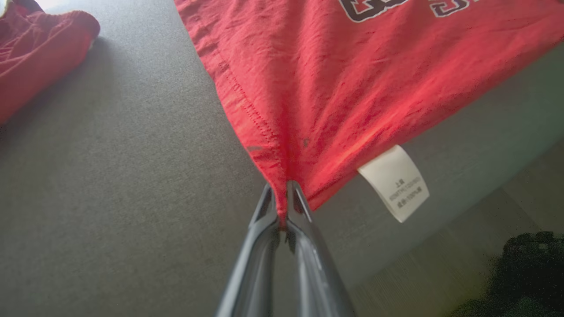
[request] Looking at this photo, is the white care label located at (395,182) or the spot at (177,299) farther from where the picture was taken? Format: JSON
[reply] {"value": "spot at (177,299)"}
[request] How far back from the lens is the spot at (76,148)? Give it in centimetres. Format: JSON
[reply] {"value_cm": 15.5}
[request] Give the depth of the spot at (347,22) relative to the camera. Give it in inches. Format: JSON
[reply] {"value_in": 7.1}
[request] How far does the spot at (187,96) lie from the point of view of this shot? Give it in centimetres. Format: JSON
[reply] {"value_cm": 17.1}
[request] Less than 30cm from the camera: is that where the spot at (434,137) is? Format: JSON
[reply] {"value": true}
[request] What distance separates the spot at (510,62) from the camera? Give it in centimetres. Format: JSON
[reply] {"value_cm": 14.0}
